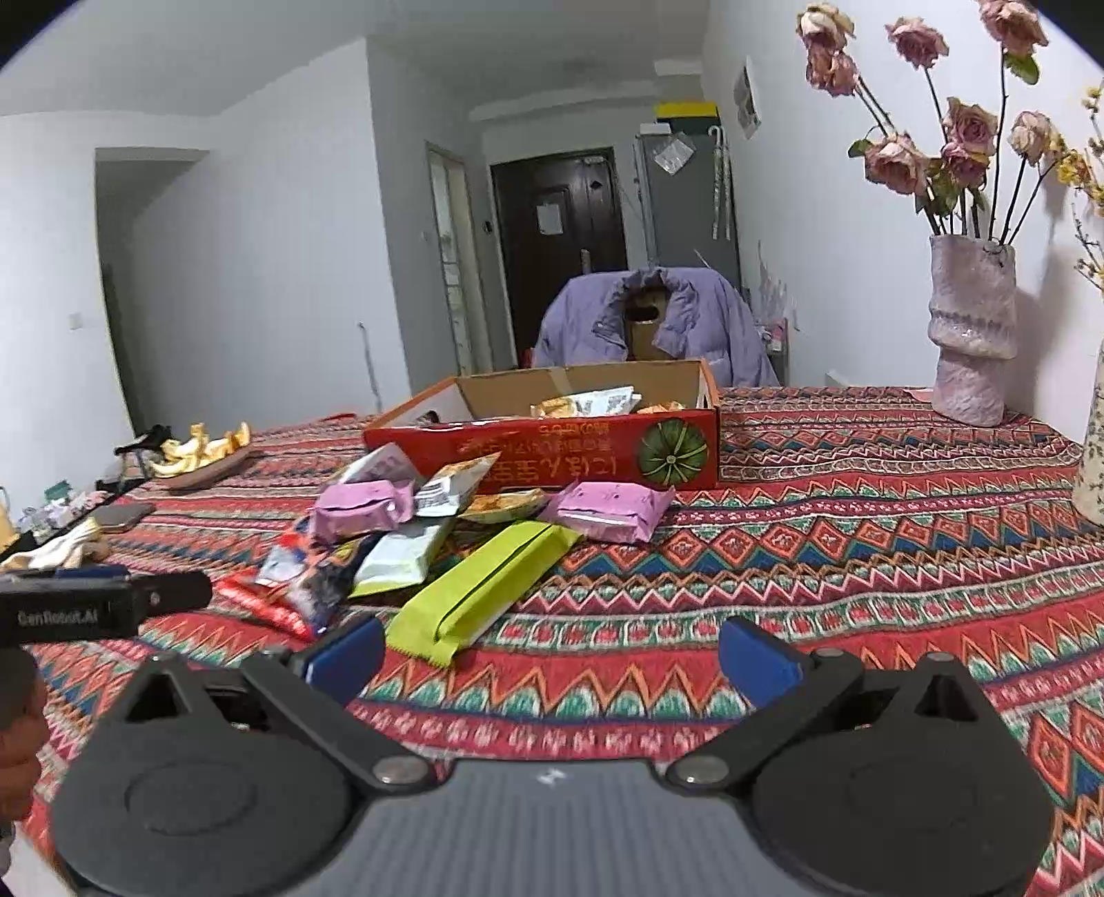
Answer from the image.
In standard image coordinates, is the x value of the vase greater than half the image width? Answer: yes
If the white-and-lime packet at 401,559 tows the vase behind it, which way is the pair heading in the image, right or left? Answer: left
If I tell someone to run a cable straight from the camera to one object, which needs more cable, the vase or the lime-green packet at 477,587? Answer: the vase
